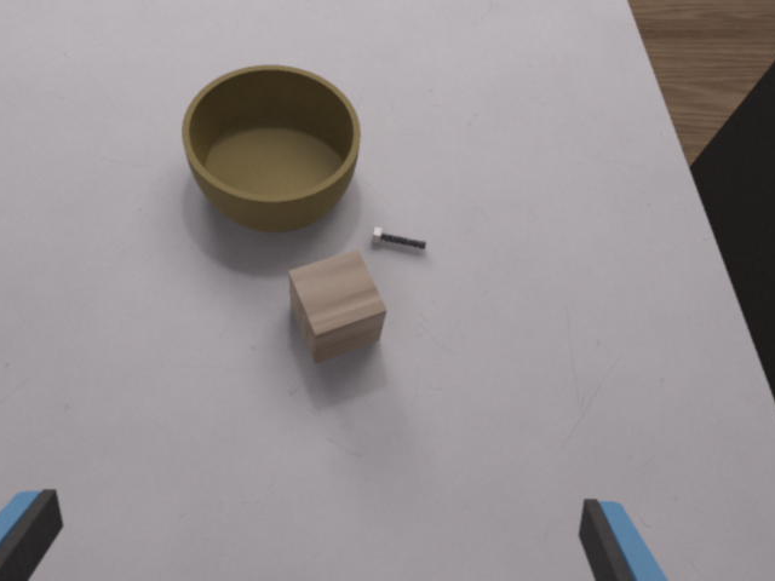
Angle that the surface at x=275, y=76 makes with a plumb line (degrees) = 1
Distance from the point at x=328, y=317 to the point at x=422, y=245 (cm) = 7.8
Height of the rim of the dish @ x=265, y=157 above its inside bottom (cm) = 3.0
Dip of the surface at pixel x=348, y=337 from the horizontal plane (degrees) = 90
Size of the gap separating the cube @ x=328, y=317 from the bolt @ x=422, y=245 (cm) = 2.4
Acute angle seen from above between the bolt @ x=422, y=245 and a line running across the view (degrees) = 10
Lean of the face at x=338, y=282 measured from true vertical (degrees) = 90
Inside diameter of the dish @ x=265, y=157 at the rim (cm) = 7.9
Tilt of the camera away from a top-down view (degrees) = 29
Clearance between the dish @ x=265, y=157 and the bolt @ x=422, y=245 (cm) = 2.3
